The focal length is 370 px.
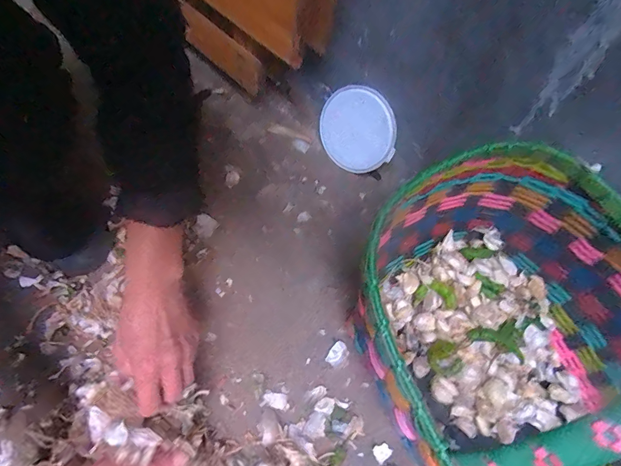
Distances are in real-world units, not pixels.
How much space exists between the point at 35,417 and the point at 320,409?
0.335 metres

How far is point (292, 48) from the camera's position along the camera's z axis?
460mm

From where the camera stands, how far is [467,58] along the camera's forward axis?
40.3cm

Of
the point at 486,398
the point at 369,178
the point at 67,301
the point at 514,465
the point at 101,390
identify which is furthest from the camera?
the point at 369,178

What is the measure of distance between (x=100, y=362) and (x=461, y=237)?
0.495m

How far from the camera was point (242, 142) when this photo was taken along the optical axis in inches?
23.81

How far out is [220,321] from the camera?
1.619 ft

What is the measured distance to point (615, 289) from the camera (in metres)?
0.412

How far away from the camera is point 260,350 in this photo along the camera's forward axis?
0.486 meters

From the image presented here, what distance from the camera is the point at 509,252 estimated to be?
1.629 feet

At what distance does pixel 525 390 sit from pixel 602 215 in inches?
8.79

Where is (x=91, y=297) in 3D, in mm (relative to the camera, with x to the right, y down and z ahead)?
(-290, 86, 489)

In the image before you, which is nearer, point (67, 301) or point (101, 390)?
point (101, 390)

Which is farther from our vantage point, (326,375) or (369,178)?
(369,178)

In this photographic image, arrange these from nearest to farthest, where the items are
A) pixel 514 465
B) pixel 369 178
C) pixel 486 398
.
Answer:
pixel 514 465
pixel 486 398
pixel 369 178

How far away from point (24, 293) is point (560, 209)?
0.673 m

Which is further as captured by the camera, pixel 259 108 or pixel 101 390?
pixel 259 108

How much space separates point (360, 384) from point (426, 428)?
20.9cm

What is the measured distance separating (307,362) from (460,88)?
383 millimetres

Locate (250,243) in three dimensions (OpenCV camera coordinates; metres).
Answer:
(-0.089, 0.015, 0.547)

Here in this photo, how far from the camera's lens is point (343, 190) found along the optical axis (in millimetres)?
588

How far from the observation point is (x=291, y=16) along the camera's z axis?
43.5 cm

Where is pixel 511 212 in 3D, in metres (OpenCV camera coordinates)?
(0.247, -0.025, 0.461)
